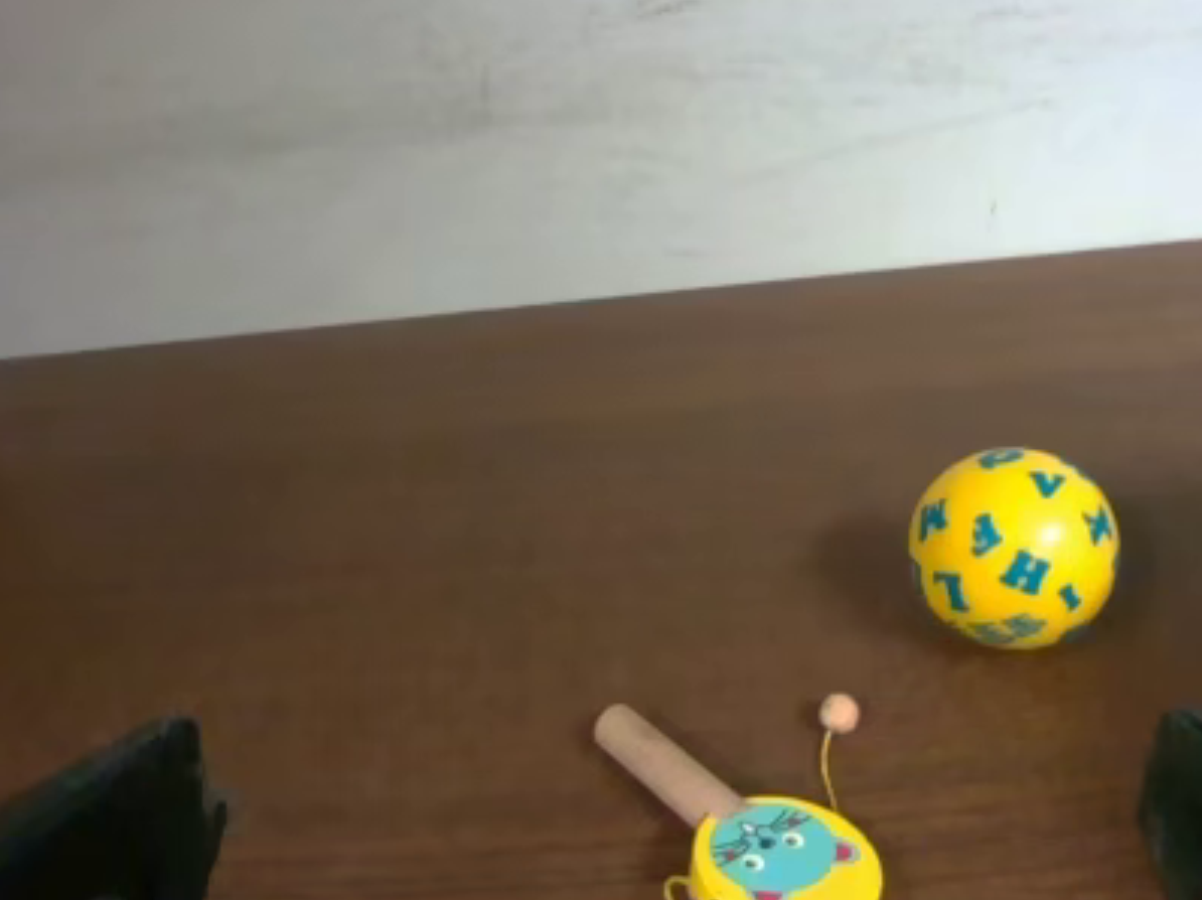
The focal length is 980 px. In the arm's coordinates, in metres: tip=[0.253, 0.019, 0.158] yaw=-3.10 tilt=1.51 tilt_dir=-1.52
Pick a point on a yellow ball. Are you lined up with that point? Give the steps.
Yellow ball: at (1010, 539)
Spot straight below the gripper: below the picture
Offset right in the picture ≈ 0.089 m
Offset up in the picture ≈ 0.186 m
Picture right, in the arm's axes = (cos(yaw), sin(yaw)) = (cos(-3.10), sin(-3.10)) = (-0.999, -0.042)
Picture up, in the arm's axes = (-sin(yaw), cos(yaw)) = (0.042, -0.999)
Move = offset right × picture right + offset up × picture up = 0.089 × (-0.999, -0.042) + 0.186 × (0.042, -0.999) = (-0.081, -0.190) m
Goal = tip + move = (0.253, 0.019) + (-0.081, -0.190) = (0.172, -0.171) m
Distance to move = √((-0.081)² + (-0.190)²) = 0.207 m
Lined up (within 0.02 m)? 0.207 ≥ 0.02, so no
